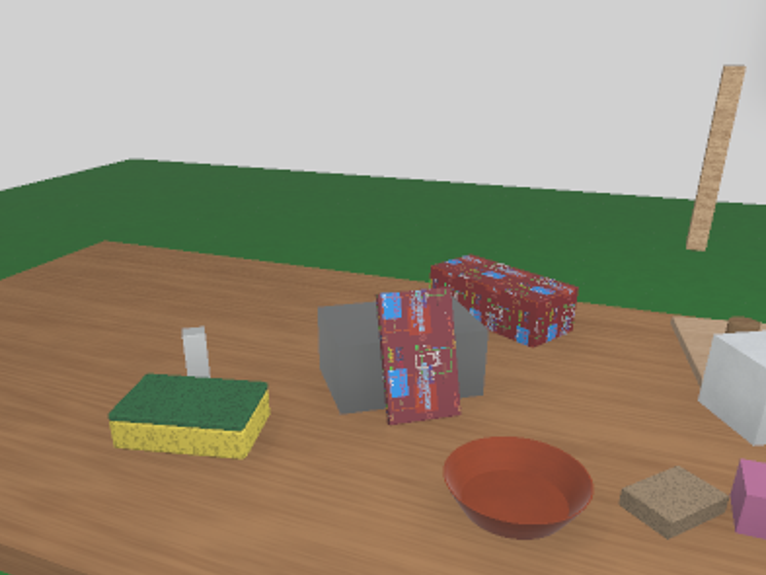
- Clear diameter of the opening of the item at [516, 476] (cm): 9.6
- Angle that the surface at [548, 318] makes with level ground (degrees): 90
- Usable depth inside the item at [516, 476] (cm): 2.1
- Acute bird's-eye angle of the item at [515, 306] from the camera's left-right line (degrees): 49
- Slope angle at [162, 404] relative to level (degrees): 0
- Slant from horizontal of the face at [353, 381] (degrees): 90
